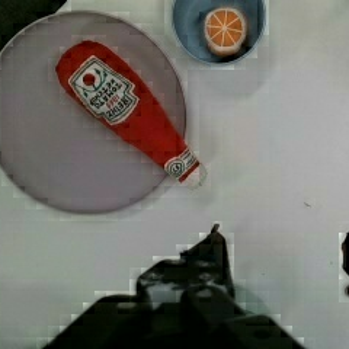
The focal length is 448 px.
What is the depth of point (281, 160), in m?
0.56
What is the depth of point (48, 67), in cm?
52.4
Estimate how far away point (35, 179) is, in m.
0.53
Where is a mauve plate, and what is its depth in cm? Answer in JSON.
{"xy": [44, 159], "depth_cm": 53.1}
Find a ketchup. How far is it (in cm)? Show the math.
Location: (125, 109)
Endpoints: (67, 51), (205, 175)
Span in the image = sqrt((205 - 67)^2 + (175 - 51)^2) = 186 px
True span ≈ 21.4 cm
Depth = focal length * true span / span in the image = 448 * 21.4 / 186 = 51.5 cm
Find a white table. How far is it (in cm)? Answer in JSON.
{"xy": [322, 146], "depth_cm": 56.1}
